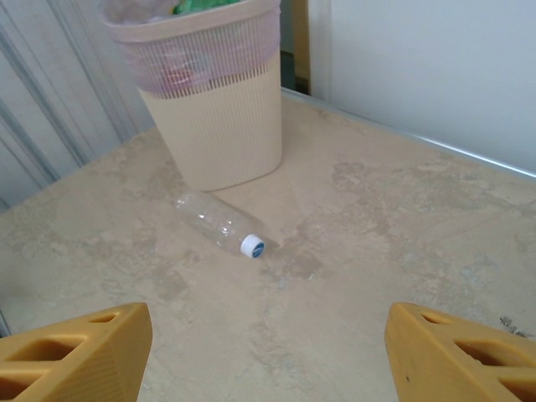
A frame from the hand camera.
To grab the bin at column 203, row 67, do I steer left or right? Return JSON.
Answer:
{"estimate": "left"}
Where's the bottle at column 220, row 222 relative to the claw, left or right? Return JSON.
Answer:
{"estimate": "left"}
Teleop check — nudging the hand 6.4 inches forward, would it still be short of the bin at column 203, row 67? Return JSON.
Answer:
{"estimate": true}
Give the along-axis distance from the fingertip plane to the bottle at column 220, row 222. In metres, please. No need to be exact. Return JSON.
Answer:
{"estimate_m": 0.36}
